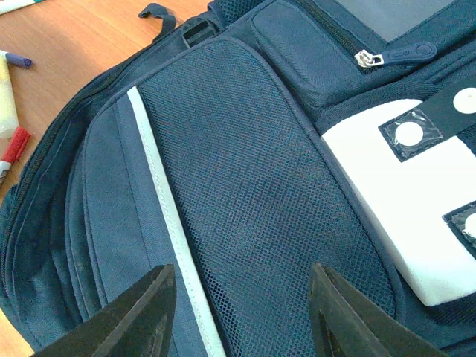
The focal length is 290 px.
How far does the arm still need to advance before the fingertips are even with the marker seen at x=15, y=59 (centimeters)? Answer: 31.1 cm
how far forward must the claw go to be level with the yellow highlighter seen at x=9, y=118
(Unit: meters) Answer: 0.248 m
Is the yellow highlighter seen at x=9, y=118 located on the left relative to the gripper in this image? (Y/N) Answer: Y
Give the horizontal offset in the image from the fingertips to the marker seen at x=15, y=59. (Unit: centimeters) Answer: left by 28.4 cm
